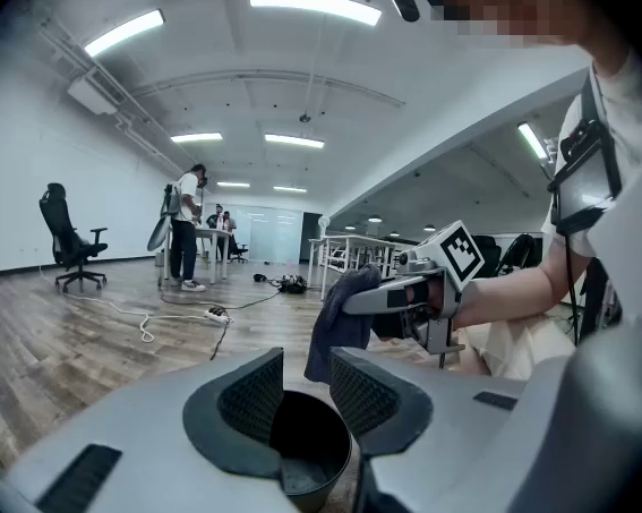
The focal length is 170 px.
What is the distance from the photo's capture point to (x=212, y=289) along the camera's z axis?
1.812 m

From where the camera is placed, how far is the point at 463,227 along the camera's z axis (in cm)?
18.4

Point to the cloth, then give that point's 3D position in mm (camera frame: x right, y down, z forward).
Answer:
(339, 323), at (21, 74, 180)

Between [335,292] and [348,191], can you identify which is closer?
[335,292]

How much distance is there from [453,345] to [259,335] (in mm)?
1057

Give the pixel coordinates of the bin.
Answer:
(310, 453)

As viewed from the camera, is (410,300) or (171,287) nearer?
(410,300)

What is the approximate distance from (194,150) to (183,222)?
11.140 feet

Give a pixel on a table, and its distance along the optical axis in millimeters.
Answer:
[211,233], 1980 millimeters

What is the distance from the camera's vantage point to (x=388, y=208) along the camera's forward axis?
4.576 meters

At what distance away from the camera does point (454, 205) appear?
3604 millimetres

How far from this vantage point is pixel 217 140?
3177 mm

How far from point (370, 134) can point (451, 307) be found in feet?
12.331

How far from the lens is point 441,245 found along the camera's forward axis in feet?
0.583

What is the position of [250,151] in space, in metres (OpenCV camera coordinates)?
(-1.672, -2.621, 3.647)

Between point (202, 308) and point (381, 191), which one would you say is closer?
point (202, 308)

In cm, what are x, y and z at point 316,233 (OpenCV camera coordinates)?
(-13.0, -67.5, 505.2)

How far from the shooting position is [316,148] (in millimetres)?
3546

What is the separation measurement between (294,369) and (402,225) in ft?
17.208

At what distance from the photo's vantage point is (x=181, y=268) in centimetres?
176.0
